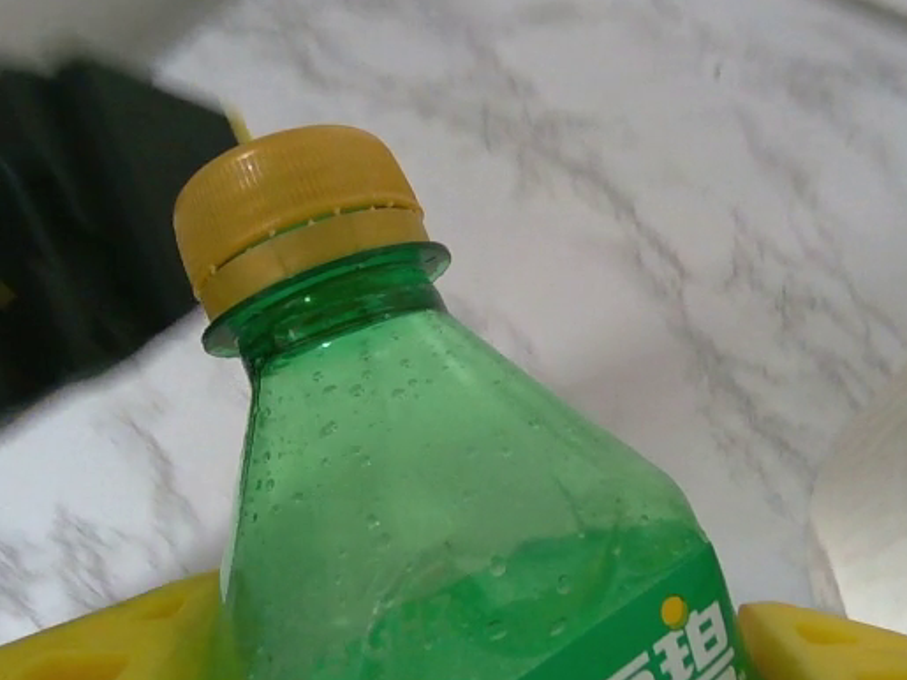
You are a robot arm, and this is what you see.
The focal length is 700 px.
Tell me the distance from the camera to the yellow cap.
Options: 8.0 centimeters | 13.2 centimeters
8.0 centimeters

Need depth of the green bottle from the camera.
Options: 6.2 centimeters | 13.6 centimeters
6.2 centimeters

